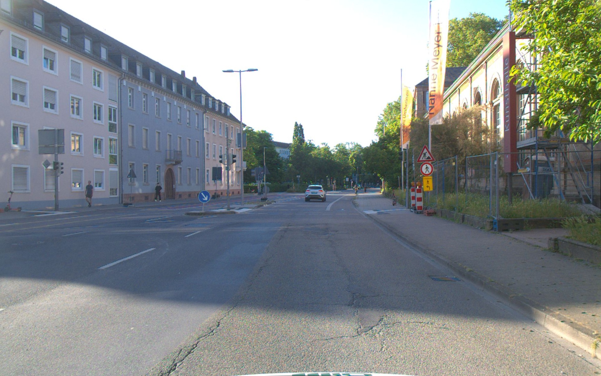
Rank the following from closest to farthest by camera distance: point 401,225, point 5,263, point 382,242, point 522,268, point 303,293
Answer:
point 303,293 → point 522,268 → point 5,263 → point 382,242 → point 401,225

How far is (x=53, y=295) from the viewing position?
7056 mm

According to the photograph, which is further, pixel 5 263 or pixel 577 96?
pixel 5 263

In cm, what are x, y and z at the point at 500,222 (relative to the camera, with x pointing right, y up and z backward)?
(548, -101, -1419)

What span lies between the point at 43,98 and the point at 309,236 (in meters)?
27.6

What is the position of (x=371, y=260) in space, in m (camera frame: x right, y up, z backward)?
(1.37, -1.50, -10.51)

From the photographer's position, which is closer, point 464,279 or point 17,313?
point 17,313

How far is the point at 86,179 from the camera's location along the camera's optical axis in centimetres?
4006

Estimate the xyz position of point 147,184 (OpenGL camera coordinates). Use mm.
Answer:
(-15866, 54, -50819)

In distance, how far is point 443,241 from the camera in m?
12.6

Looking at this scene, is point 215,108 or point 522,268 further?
point 215,108

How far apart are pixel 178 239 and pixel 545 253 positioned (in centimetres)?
935

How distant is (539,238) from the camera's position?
11822mm

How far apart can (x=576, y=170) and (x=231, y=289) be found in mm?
15767

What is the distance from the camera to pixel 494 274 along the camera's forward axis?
8158 millimetres

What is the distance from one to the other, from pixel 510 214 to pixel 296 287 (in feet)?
31.9

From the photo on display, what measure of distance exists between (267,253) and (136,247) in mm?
3426

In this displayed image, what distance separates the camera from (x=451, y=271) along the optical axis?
9.41 m

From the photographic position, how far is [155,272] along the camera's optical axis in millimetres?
8931

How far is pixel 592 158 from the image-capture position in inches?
658

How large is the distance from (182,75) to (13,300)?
234 feet

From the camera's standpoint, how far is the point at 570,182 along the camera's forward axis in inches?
759

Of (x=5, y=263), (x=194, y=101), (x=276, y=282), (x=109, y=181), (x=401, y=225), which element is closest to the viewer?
(x=276, y=282)
